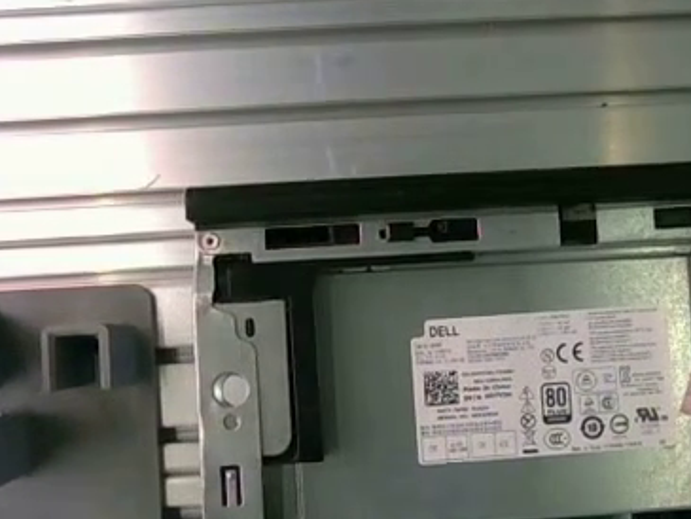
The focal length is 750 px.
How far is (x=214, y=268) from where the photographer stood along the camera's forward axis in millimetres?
211

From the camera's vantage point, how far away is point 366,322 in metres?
0.219

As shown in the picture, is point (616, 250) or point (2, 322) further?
point (2, 322)

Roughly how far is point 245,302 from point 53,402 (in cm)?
20.5

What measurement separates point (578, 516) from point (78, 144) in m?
0.297

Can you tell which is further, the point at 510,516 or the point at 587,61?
the point at 587,61

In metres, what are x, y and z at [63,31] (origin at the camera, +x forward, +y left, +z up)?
(0.389, 0.144, 0.116)

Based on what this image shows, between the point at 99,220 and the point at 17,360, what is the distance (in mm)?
80

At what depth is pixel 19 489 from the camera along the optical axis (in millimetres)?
362

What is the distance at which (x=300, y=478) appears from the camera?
21.5 centimetres

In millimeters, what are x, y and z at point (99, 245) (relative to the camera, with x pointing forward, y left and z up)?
(380, 124, 7)

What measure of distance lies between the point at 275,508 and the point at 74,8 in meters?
0.292

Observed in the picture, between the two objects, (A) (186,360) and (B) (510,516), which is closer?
(B) (510,516)

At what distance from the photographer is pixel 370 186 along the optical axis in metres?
0.212

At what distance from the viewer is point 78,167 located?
15.09 inches

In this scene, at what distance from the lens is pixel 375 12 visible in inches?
15.41

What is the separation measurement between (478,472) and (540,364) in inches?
1.44

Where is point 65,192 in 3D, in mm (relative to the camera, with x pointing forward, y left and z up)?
(382, 142, 34)

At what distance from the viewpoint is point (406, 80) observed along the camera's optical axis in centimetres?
38.9

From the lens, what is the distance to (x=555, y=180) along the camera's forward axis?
0.211 meters

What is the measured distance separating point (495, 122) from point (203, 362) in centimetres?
23.7
